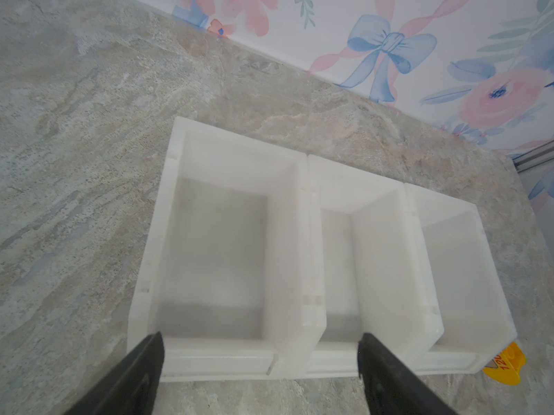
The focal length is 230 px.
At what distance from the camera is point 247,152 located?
0.675ft

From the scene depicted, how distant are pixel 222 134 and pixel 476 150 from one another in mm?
599

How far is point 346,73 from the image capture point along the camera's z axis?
0.439 metres

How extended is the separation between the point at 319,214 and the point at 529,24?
18.08 inches

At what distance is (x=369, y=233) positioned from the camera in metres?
0.289

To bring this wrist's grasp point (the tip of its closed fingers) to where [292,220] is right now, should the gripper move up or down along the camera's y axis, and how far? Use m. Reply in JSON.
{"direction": "up", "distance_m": 0.042}

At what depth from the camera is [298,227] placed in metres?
0.195

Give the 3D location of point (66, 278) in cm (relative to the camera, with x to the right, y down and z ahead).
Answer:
(-17.4, 5.5, 17.9)

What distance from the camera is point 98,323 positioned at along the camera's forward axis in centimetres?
17.8

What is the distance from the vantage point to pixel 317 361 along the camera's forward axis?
0.197m

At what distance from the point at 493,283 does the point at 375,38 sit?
0.361m

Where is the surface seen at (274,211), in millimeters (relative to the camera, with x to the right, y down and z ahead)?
(-4, 5, 256)

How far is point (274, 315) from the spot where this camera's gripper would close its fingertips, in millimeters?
123

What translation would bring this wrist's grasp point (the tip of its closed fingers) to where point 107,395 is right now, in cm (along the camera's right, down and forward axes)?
(-3.8, -0.5, -3.4)

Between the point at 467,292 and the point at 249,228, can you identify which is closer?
the point at 249,228

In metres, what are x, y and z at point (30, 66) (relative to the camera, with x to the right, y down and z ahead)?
(-0.255, -0.136, 0.225)

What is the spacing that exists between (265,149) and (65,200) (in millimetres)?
186

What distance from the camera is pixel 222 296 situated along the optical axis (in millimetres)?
221

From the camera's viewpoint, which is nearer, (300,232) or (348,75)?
(300,232)

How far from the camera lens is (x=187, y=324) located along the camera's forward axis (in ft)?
0.661

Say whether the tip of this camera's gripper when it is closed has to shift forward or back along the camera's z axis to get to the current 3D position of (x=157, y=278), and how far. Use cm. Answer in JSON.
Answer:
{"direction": "forward", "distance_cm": 5.1}

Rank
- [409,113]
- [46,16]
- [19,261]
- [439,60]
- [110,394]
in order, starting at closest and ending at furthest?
[110,394]
[19,261]
[46,16]
[439,60]
[409,113]

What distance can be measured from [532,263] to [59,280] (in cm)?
72.2

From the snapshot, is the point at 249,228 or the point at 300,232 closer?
the point at 300,232

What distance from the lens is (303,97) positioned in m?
0.377

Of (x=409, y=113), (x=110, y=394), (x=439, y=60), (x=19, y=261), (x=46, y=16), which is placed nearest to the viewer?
(x=110, y=394)

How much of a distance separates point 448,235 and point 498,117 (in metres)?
0.373
